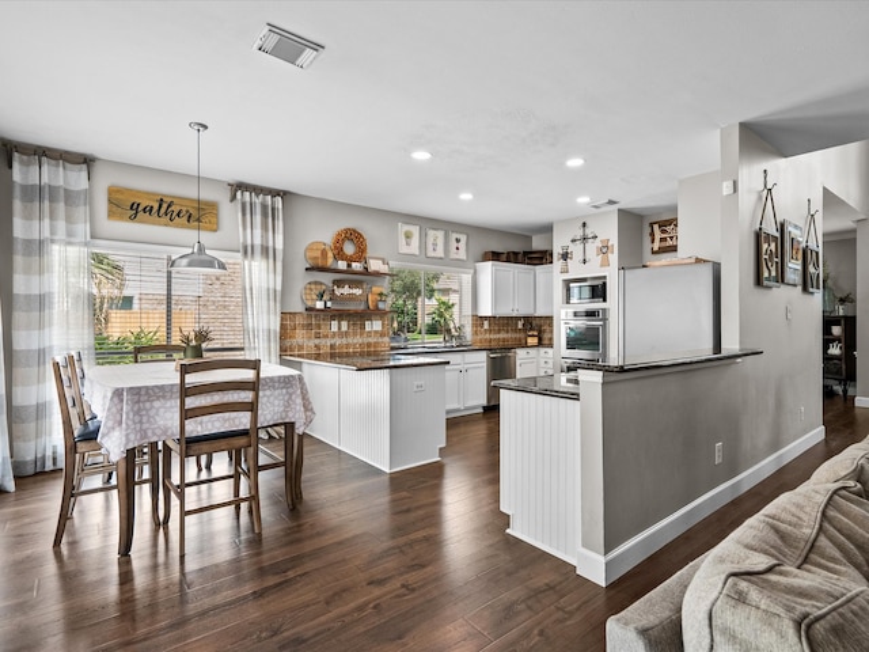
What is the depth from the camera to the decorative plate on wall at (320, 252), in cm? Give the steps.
Opposite edges: (304, 254), (333, 254)
Actual size parallel to the image plane ~ 31.7 cm
Apparent size = 333 - 304 = 29 px
Focal length ~ 480 px
Distance = focal length * actual size / apparent size = 480 * 31.7 / 29 = 524.7 cm
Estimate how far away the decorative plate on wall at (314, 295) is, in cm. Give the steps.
Opposite edges: (314, 280), (314, 308)
Actual size parallel to the image plane ~ 31.0 cm
Apparent size = 308 - 280 = 28 px
Distance = focal length * actual size / apparent size = 480 * 31.0 / 28 = 531.4 cm
